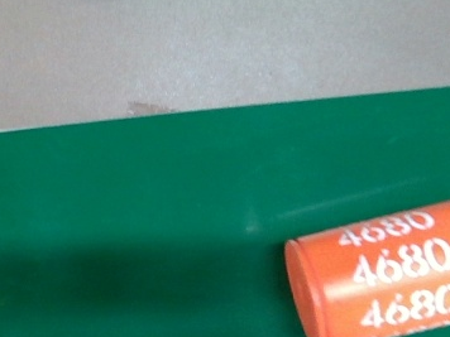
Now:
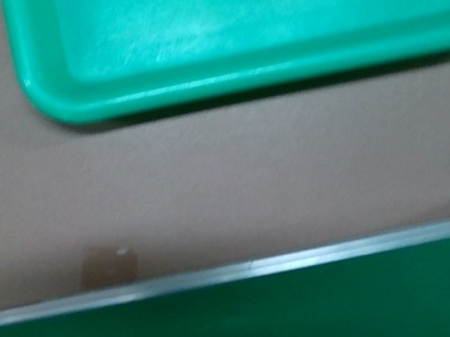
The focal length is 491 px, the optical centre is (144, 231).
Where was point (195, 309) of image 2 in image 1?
[237, 127]
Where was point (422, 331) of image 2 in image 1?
[440, 171]
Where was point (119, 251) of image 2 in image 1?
[161, 108]
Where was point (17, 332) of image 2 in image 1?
[73, 131]
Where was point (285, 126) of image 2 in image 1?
[331, 6]
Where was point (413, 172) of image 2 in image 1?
[445, 63]
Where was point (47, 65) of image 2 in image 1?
out of view
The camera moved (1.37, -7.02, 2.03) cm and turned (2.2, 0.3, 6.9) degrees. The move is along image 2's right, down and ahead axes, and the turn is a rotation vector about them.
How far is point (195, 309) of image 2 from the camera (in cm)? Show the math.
Same point in image 1: (237, 127)
Lens distortion: small
Corrected for the turn = (237, 127) rotated by (-2.2, -0.3, -6.9) degrees = (222, 136)
Parallax in y = 136 - 309 = -173 px
Pixels from centre = 136 - 231 = -95 px
Depth = (focal length * move down - pixels from centre * move ahead) / parallax = (491 * (-7.02) - (-95) * 2.03) / (-173) = (-3446.82 - (-192.85)) / (-173) = -3253.97 / (-173) = 18.8 cm
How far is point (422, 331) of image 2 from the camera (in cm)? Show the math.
Same point in image 1: (440, 171)
Lens distortion: small
Corrected for the turn = (440, 171) rotated by (-2.2, -0.3, -6.9) degrees = (427, 156)
Parallax in y = 156 - 331 = -175 px
Pixels from centre = 156 - 231 = -75 px
Depth = (focal length * move down - pixels from centre * move ahead) / parallax = (491 * (-7.02) - (-75) * 2.03) / (-175) = (-3446.82 - (-152.25)) / (-175) = -3294.57 / (-175) = 18.8 cm
